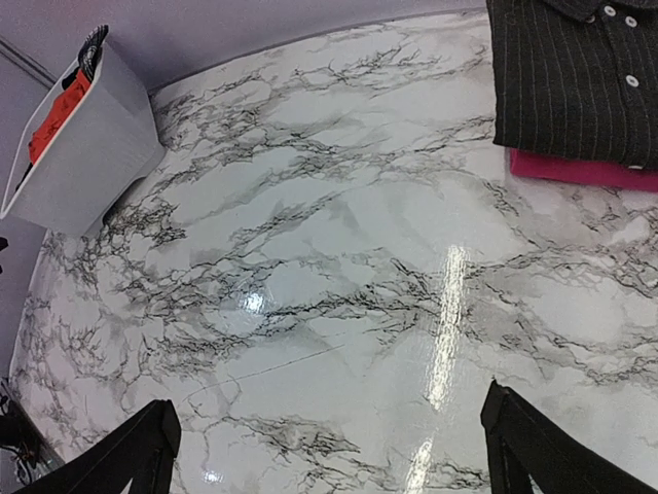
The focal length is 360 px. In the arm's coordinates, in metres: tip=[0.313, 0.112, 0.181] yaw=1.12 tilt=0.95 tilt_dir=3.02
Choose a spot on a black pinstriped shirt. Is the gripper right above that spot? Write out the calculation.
Black pinstriped shirt: pixel (577, 61)
Going straight down, the gripper lands at: (418, 403)
Error right in the image ≈ 0.175 m
Error up in the image ≈ 0.217 m
Image right, in the arm's axes = (cos(yaw), sin(yaw)) = (cos(1.12), sin(1.12)) = (0.436, 0.900)
Image up, in the arm's axes = (-sin(yaw), cos(yaw)) = (-0.900, 0.436)
Move = error right * image right + error up * image up = 0.175 * (0.436, 0.900) + 0.217 * (-0.900, 0.436) = (-0.119, 0.252) m
Goal = tip + move = (0.313, 0.112) + (-0.119, 0.252) = (0.194, 0.364) m
Distance to move = sqrt((-0.119)^2 + 0.252^2) = 0.279 m
Lined up (within 0.02 m)? 0.279 >= 0.02, so no
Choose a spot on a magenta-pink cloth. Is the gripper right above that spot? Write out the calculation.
Magenta-pink cloth: pixel (526, 164)
Going straight down, the gripper lands at: (418, 403)
Error right in the image ≈ 0.112 m
Error up in the image ≈ 0.164 m
Image right, in the arm's axes = (cos(yaw), sin(yaw)) = (cos(1.12), sin(1.12)) = (0.436, 0.900)
Image up, in the arm's axes = (-sin(yaw), cos(yaw)) = (-0.900, 0.436)
Move = error right * image right + error up * image up = 0.112 * (0.436, 0.900) + 0.164 * (-0.900, 0.436) = (-0.099, 0.172) m
Goal = tip + move = (0.313, 0.112) + (-0.099, 0.172) = (0.214, 0.284) m
Distance to move = sqrt((-0.099)^2 + 0.172^2) = 0.198 m
Lined up (within 0.02 m)? 0.198 >= 0.02, so no
